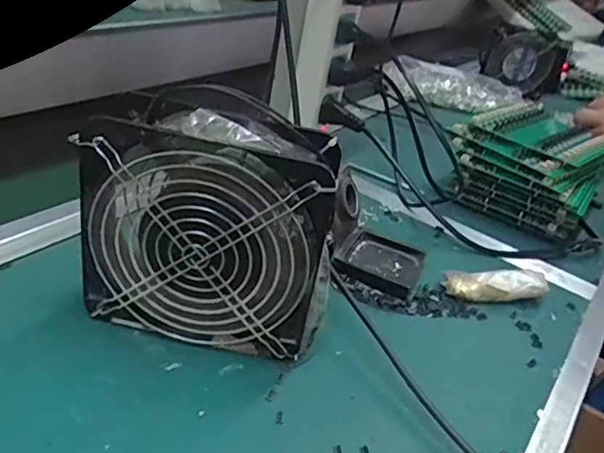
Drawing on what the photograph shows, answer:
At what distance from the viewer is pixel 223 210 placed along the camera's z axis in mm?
343

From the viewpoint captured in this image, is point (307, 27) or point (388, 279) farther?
point (307, 27)

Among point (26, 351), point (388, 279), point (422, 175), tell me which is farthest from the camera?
point (422, 175)

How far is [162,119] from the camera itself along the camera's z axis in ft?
1.210

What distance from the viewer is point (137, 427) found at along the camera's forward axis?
33.3 centimetres

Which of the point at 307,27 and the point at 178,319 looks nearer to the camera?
the point at 178,319

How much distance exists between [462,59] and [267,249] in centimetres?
88.9

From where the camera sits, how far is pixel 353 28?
582mm

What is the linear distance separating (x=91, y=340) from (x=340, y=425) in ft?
0.568

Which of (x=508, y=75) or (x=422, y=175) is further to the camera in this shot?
(x=508, y=75)

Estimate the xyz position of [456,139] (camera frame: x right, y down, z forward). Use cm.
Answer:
(16.6, -9.3, 62.1)

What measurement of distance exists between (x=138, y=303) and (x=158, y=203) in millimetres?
81

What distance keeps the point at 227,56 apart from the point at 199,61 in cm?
4.5

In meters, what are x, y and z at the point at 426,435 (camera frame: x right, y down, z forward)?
(0.078, 0.131, 0.364)

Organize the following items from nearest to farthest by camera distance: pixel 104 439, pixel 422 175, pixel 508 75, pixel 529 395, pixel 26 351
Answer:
pixel 104 439 < pixel 26 351 < pixel 529 395 < pixel 422 175 < pixel 508 75

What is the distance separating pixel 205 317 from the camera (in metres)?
0.383

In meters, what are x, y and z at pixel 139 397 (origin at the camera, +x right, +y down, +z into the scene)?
(-0.099, 0.104, 0.352)

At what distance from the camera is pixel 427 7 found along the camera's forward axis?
171.8cm

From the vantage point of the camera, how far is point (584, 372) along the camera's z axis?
1.459 feet

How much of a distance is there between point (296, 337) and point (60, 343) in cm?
15.5

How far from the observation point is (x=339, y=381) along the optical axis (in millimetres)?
394

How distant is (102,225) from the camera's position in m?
0.362

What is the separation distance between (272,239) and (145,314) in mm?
111
